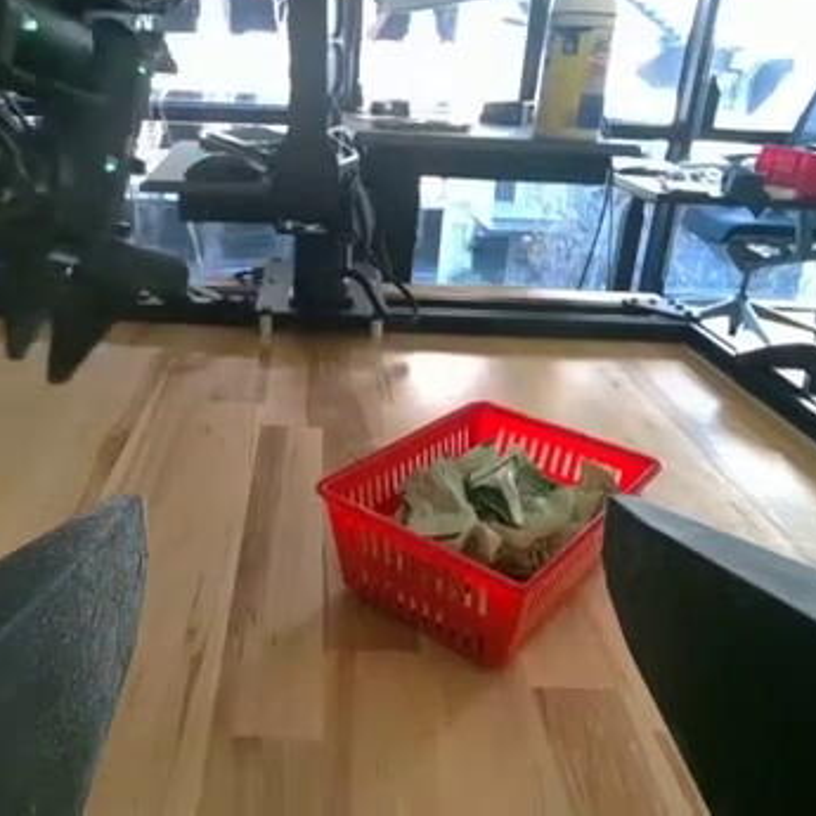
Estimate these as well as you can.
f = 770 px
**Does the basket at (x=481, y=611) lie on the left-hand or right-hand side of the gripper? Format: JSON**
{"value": "right"}

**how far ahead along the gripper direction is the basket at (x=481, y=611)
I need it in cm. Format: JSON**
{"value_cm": 16.9}

